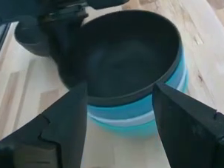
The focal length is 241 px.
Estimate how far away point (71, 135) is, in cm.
6.8
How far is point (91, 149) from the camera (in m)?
0.344
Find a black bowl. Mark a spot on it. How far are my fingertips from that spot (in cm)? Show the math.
Where the fingertips would meet: pixel (120, 90), depth ≈ 10.9 cm
Black bowl: pixel (129, 60), depth ≈ 35.4 cm
Forward = object depth − fingertip depth = 35.4 − 10.9 = 24.5 cm
Right of the fingertips ≈ 3.7 cm
Down from the fingertips ≈ -0.3 cm
Straight-line distance = √(forward² + right² + down²) = √(24.5² + 3.7² + (-0.3)²) = 24.8 cm
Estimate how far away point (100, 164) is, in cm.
32.5
